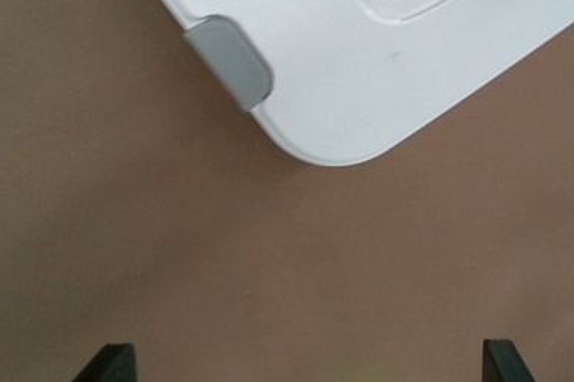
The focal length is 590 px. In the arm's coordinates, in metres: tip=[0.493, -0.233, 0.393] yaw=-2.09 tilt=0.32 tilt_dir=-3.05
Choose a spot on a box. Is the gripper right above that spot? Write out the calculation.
Box: at (316, 64)
Spot straight below the gripper: (263, 100)
Offset right in the picture ≈ 0.037 m
Offset up in the picture ≈ 0.022 m
Picture right, in the arm's axes = (cos(yaw), sin(yaw)) = (cos(-2.09), sin(-2.09)) = (-0.496, -0.868)
Picture up, in the arm's axes = (-sin(yaw), cos(yaw)) = (0.868, -0.496)
Move = offset right × picture right + offset up × picture up = 0.037 × (-0.496, -0.868) + 0.022 × (0.868, -0.496) = (0.001, -0.043) m
Goal = tip + move = (0.493, -0.233) + (0.001, -0.043) = (0.494, -0.276) m
Length of the move = √(0.001² + (-0.043)²) = 0.043 m
Lined up (within 0.02 m)? 0.043 ≥ 0.02, so no
